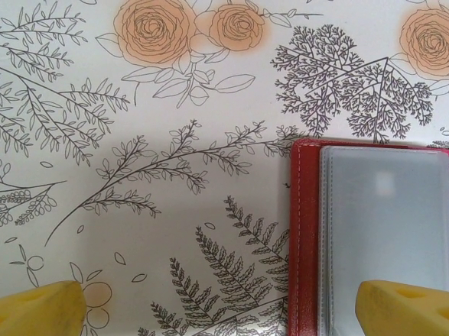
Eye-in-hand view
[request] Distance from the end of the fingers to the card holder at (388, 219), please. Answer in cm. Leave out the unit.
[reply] 8.7
